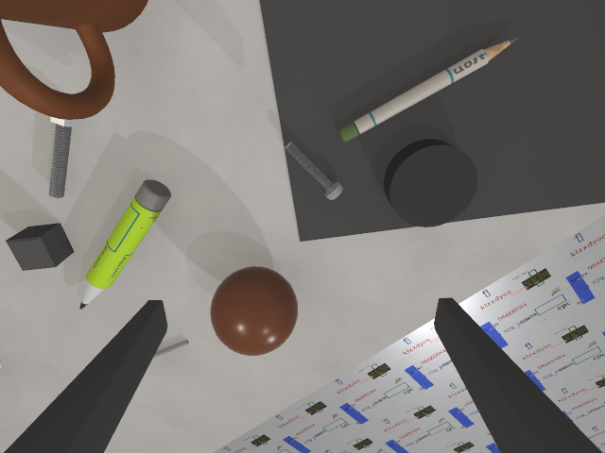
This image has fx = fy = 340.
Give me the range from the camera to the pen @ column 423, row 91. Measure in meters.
About 0.184 meters.
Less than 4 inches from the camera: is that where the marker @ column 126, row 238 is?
No.
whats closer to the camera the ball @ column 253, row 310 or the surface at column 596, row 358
The ball @ column 253, row 310.
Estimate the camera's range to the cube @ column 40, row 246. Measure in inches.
About 8.3 inches.
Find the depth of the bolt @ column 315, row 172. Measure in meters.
About 0.204 meters.
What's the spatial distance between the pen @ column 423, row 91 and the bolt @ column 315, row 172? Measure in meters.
About 0.073 meters.
